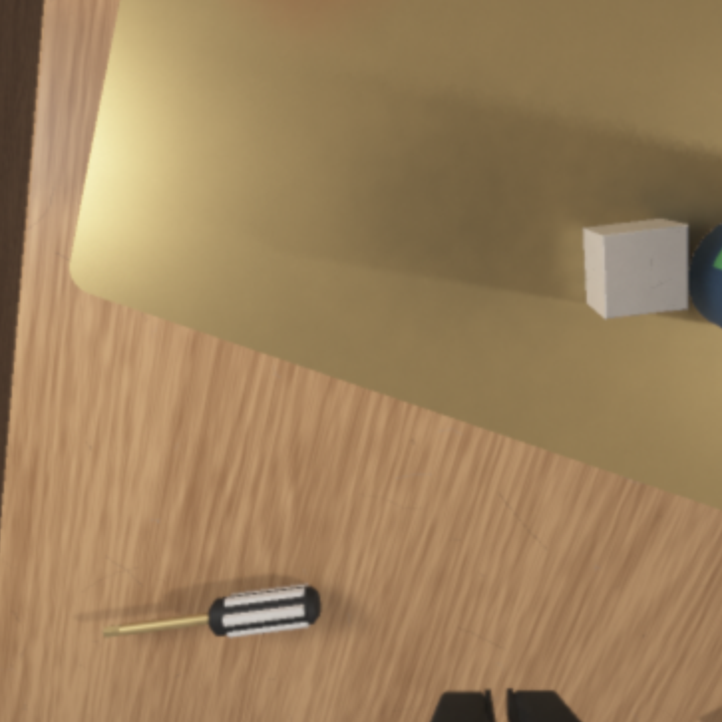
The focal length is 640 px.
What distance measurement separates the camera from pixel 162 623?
35.4 cm

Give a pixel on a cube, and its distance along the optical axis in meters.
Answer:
[637, 267], 0.251 meters

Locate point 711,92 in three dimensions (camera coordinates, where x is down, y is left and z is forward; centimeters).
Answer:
(-11.5, -15.0, 26.1)

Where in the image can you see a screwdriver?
(241, 613)

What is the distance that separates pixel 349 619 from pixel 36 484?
180 mm

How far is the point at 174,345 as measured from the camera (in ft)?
1.054

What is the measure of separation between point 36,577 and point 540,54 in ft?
1.211

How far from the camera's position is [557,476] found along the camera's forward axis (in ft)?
1.047

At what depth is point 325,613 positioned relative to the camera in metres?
0.358

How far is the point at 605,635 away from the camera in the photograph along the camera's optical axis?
34.3 cm

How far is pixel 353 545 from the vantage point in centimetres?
34.3

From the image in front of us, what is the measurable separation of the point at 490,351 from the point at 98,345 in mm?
190

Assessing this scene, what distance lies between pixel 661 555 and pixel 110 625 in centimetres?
30.8

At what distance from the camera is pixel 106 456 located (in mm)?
343

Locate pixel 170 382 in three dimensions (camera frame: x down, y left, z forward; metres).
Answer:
(0.011, 0.093, 0.327)

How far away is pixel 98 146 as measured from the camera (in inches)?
11.73
